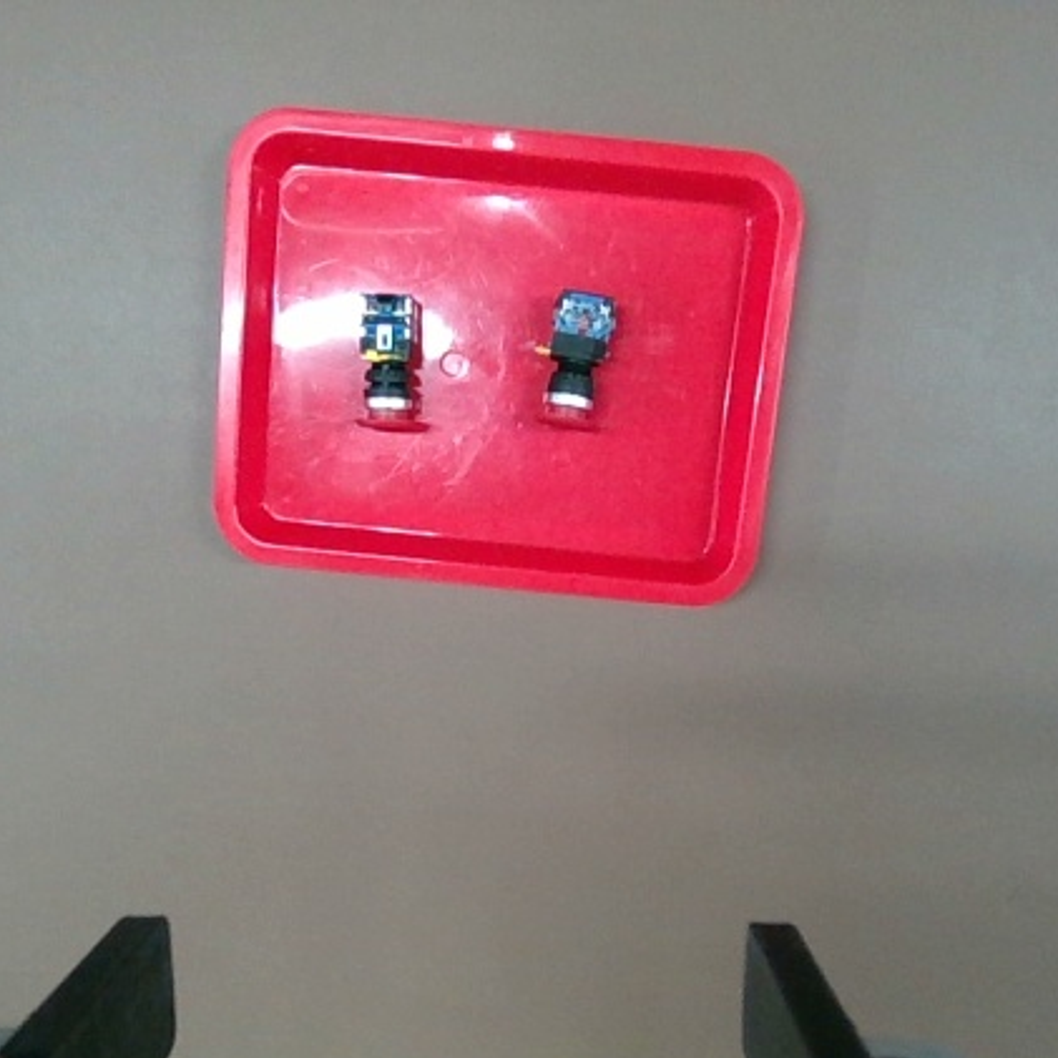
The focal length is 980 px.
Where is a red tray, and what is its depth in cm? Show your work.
Location: (250, 330)
Edges: (222, 330), (779, 385)
Span in pixels = √((779 - 222)² + (385 - 330)²) = 560 px
Physical span ≈ 33.2 cm
Distance = focal length · physical span / span in pixels = 980 · 33.2 / 560 = 58.1 cm
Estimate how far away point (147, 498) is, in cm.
62.4
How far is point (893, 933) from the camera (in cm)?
67.7
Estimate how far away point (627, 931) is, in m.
0.679
